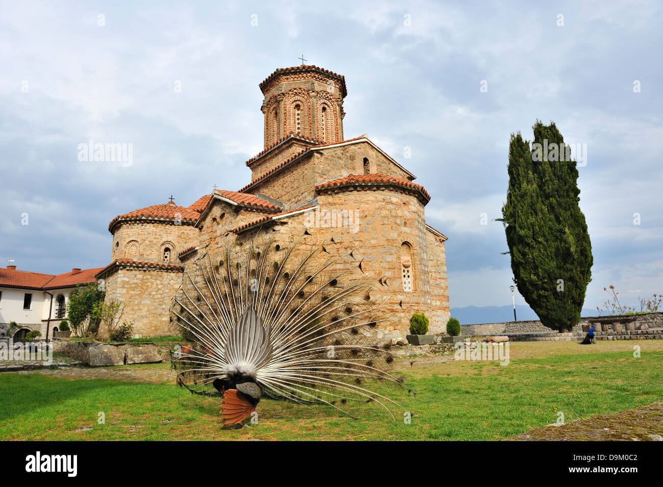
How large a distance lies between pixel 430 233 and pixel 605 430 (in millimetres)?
18315

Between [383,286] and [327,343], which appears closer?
[327,343]

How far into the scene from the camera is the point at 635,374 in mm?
7594

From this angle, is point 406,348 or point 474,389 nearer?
point 474,389

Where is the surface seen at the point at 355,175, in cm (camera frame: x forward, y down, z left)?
(1736, -325, -113)

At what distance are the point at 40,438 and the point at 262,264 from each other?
3598 millimetres

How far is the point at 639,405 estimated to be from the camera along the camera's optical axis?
16.6 ft

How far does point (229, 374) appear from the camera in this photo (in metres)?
4.84

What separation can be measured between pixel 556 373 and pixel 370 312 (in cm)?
580

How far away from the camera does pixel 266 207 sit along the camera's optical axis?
16.5 meters

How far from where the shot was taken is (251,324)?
16.6ft

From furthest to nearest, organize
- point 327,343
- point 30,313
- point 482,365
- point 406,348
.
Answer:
point 30,313 > point 406,348 > point 482,365 > point 327,343

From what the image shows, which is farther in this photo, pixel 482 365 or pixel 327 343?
pixel 482 365

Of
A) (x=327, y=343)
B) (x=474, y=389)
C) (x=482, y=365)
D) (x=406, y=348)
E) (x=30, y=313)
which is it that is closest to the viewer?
(x=327, y=343)

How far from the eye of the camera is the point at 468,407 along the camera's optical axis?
18.7 feet

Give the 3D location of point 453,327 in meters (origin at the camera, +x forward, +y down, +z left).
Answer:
(16.38, 3.78, -5.48)

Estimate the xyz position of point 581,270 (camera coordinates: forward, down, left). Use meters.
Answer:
(21.16, 1.54, -14.51)

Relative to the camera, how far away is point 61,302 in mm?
36500

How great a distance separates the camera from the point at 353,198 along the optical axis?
15.5m

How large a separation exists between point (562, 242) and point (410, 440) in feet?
70.3

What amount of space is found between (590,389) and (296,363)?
5372 mm

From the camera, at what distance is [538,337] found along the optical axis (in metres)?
20.7

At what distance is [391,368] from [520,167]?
2224 cm
